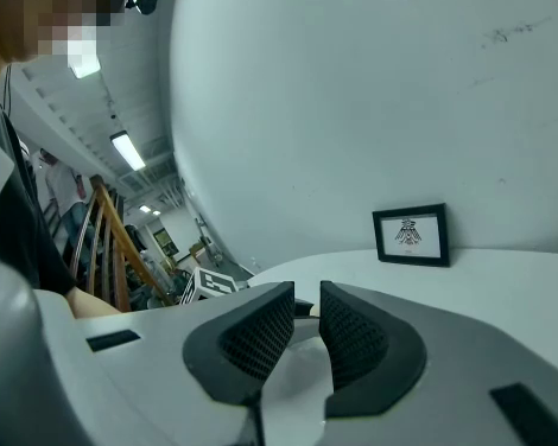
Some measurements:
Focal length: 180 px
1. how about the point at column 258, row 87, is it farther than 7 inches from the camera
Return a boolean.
true
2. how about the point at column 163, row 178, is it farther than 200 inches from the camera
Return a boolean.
false
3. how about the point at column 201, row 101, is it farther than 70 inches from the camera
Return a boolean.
false
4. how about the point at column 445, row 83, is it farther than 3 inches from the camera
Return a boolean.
true
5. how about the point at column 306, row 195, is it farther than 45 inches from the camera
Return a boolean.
false
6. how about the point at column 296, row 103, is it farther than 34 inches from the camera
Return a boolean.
false
